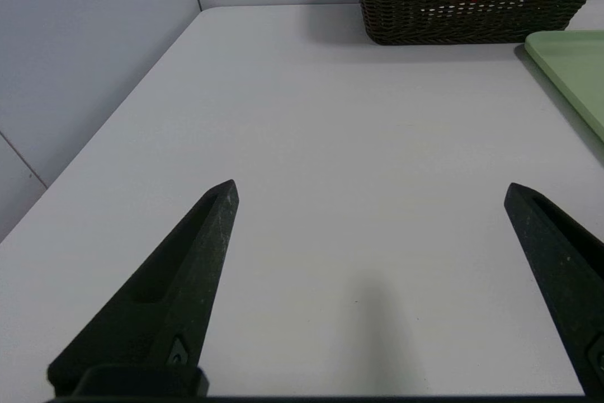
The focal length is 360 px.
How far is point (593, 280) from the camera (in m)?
0.079
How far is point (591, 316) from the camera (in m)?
0.079
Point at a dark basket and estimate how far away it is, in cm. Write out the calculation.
Position in the image: (466, 26)
Opposite edges: (364, 22), (569, 22)
Span in the image = 569 - 364 = 205 px
Physical span ≈ 24.0 cm
Depth = focal length × physical span / span in the image = 360 × 24.0 / 205 = 42.1 cm
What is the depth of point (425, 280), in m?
0.201
